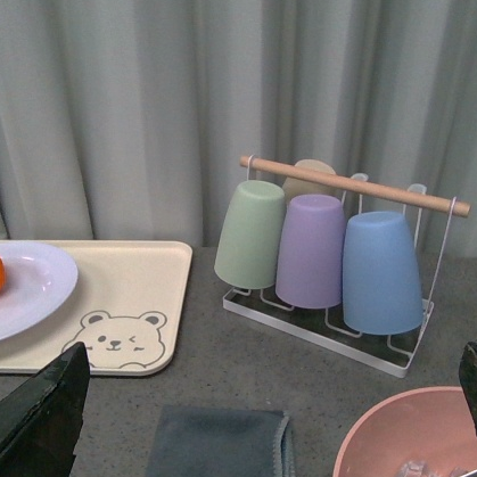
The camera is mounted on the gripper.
What's the minimum gripper opening that fits around the purple cup at (310, 251)? Reply in plain English.
=> Just about 6.3cm.
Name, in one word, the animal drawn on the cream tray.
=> Bear
Give me the longest visible dimension of the purple cup at (310, 251). Reply in plain English.
=> It's about 11.9cm long.
distance the purple cup at (310, 251) and the grey cloth at (219, 465)
Reply in plain English.
=> I'd say 21.6cm.
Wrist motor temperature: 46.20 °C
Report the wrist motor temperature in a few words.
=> 46.20 °C
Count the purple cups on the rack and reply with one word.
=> One
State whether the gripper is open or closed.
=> The gripper is open.
